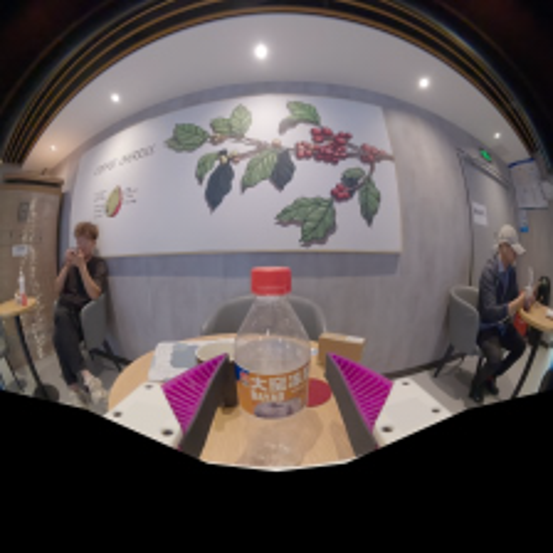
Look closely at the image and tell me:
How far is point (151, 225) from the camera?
4.342 feet

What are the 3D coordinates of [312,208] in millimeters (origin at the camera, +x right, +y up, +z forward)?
(219, 412, 1276)

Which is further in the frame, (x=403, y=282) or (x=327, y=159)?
(x=403, y=282)

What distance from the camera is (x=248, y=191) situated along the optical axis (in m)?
1.272

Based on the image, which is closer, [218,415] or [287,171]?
[218,415]

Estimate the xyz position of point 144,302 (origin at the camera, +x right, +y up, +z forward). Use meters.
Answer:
(-1.015, -0.206, 1.428)

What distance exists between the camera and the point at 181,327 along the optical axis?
144.0 centimetres

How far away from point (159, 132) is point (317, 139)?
1223mm

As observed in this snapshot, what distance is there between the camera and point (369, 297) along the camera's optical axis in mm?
1366

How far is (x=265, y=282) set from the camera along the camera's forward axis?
0.151m

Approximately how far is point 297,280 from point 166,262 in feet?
2.991

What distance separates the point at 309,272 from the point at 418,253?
83.2 cm

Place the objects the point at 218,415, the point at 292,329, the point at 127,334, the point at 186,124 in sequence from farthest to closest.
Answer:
the point at 127,334
the point at 186,124
the point at 218,415
the point at 292,329

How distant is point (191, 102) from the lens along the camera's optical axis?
1.186 metres

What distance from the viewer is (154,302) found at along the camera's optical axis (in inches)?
56.08

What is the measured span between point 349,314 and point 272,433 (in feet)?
4.371

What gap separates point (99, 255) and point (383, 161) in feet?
7.713

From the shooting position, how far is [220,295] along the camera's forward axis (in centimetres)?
139.5

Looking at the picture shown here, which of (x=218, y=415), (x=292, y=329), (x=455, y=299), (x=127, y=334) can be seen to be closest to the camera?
(x=292, y=329)

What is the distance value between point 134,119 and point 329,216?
1.944 metres

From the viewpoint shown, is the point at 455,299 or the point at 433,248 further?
the point at 433,248

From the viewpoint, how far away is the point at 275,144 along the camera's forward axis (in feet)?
4.014

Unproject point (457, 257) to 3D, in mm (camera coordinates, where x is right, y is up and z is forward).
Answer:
(1507, 146, 1305)
